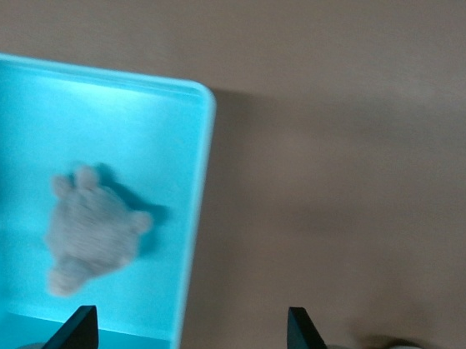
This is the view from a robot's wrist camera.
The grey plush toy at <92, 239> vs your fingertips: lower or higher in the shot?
higher
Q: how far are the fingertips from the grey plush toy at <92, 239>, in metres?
0.175
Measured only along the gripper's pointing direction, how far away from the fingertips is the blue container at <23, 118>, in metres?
0.169
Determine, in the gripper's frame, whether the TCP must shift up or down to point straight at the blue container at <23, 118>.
up
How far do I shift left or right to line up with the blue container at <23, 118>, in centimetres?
left 18.0
